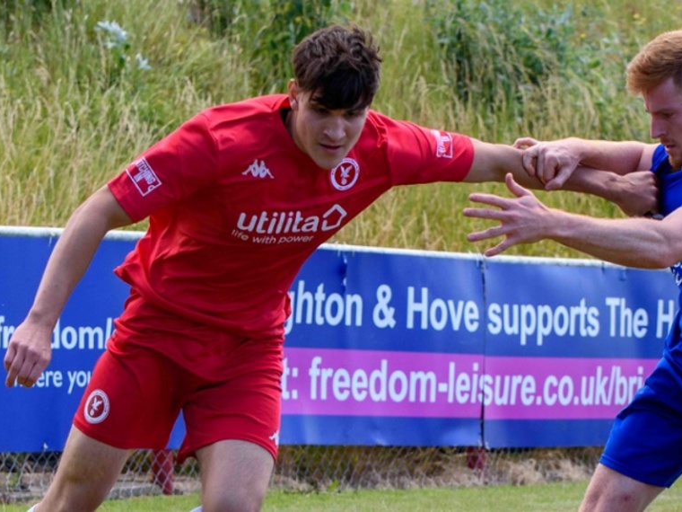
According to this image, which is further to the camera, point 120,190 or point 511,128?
point 511,128

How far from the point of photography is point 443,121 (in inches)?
1031

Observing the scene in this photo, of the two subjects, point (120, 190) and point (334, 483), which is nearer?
point (120, 190)

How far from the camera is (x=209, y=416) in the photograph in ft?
30.0

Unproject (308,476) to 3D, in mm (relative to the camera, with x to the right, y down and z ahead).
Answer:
(-223, 1499, 16908)

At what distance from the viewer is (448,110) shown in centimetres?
2668

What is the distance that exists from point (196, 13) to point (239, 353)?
19095mm

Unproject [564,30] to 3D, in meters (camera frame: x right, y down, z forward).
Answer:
(2.65, -2.67, 29.37)

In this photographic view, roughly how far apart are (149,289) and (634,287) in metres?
9.97

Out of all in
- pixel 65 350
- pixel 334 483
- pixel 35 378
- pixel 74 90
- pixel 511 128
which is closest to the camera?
pixel 35 378

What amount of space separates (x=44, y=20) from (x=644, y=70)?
16.6m

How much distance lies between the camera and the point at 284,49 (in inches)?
998

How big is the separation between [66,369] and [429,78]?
14095 millimetres

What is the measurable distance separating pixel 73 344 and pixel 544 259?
15.3 feet

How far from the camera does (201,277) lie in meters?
9.31

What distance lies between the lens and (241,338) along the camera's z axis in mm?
9456

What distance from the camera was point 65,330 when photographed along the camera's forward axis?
1443 centimetres

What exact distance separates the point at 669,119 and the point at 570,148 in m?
1.60

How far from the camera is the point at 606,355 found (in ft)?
60.9

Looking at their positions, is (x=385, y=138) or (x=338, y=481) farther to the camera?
(x=338, y=481)

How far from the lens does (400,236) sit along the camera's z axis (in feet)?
68.7

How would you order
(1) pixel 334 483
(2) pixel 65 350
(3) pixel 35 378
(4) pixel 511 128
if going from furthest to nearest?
(4) pixel 511 128 → (1) pixel 334 483 → (2) pixel 65 350 → (3) pixel 35 378

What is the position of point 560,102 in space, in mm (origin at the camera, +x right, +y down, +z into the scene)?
(2433, -1697, 27531)
